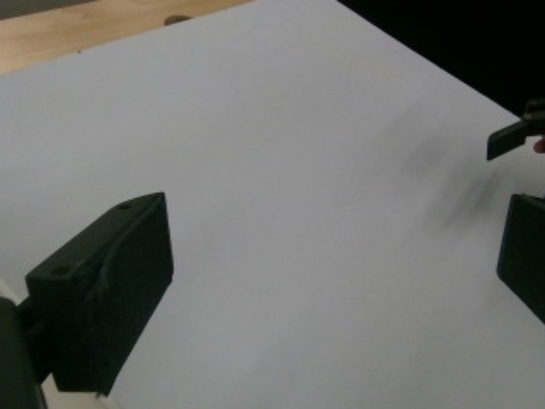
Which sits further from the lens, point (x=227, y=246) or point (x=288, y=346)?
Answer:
point (x=227, y=246)
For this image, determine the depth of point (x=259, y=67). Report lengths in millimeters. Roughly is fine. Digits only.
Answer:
425
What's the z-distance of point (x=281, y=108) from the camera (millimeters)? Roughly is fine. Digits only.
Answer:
392
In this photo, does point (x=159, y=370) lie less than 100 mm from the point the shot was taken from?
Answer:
No
